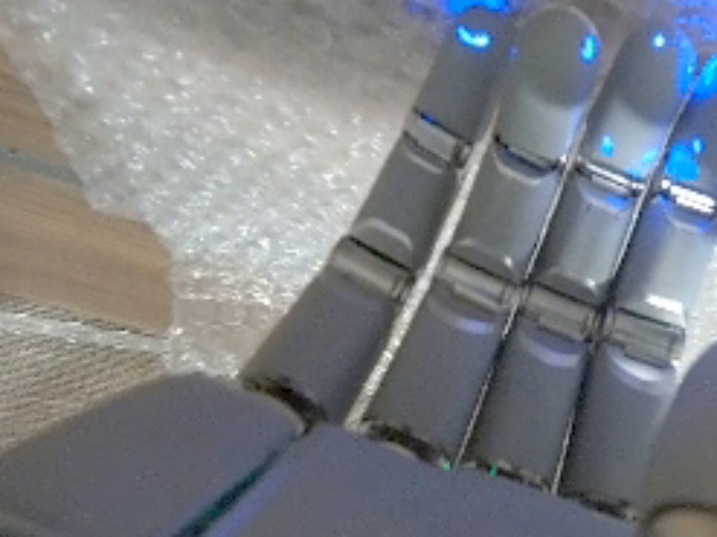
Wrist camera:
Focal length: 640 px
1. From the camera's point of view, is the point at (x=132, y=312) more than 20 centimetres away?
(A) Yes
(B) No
A
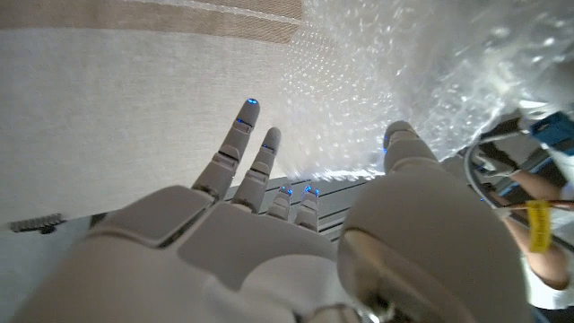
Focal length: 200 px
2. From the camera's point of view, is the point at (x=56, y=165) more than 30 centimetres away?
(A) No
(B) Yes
B
